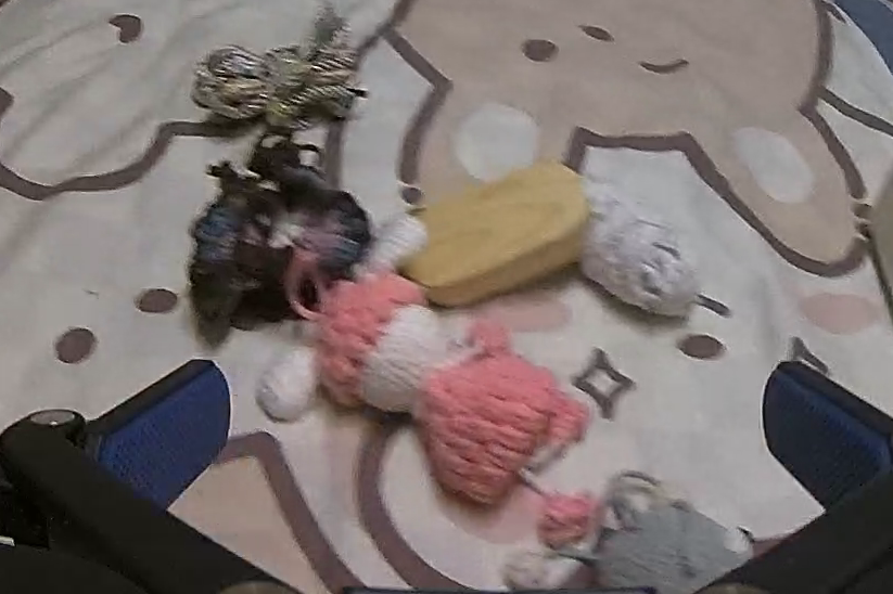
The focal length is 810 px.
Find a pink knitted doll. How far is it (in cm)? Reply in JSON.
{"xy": [488, 413], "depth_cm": 28.1}
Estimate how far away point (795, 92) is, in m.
0.52
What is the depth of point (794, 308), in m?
0.39
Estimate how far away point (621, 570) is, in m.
0.26
